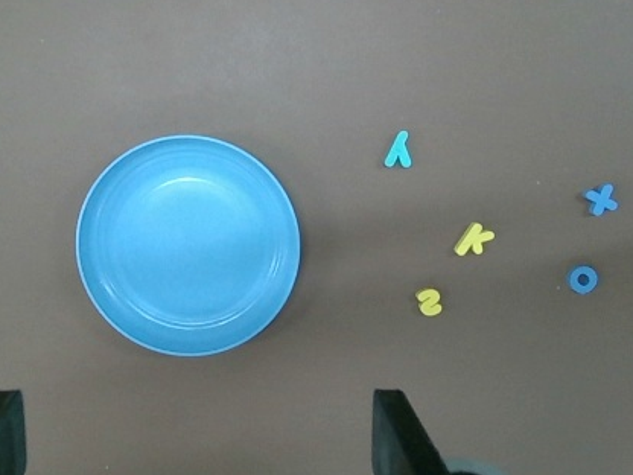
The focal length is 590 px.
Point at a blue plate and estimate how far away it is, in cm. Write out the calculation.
Pixel: (187, 226)
Edge pixels: (76, 245), (299, 245)
Span in pixels = 299 - 76 = 223 px
Physical span ≈ 19.7 cm
Distance = focal length · physical span / span in pixels = 590 · 19.7 / 223 = 52.1 cm
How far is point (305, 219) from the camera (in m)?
0.54
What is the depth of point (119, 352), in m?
0.55
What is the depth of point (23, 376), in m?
0.56
